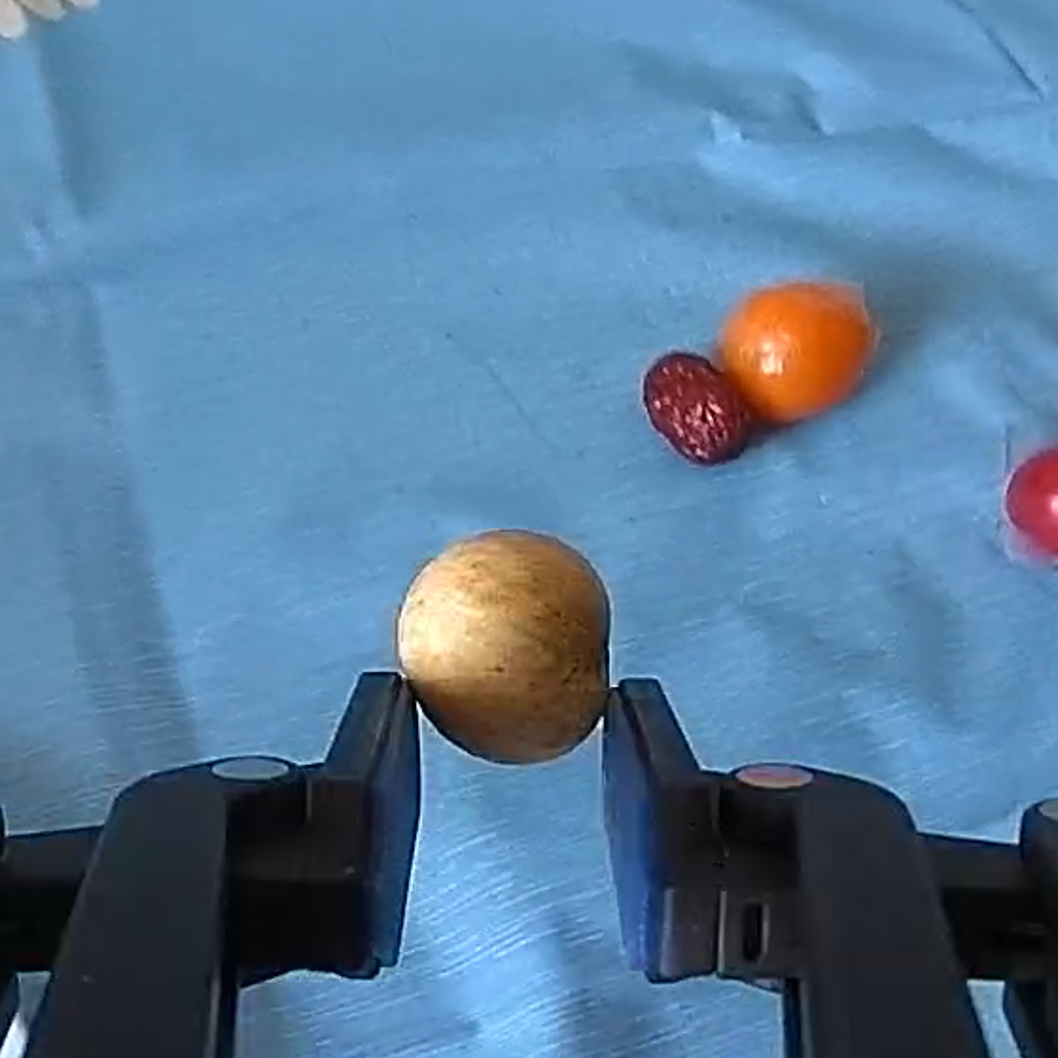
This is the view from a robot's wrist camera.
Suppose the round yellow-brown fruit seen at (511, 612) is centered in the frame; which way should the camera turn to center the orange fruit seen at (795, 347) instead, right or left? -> right
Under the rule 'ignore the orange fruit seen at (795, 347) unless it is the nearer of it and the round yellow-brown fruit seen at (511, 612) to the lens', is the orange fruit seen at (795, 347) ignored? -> yes
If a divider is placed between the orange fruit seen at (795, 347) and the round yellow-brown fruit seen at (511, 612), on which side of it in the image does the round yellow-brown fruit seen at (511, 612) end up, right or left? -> left
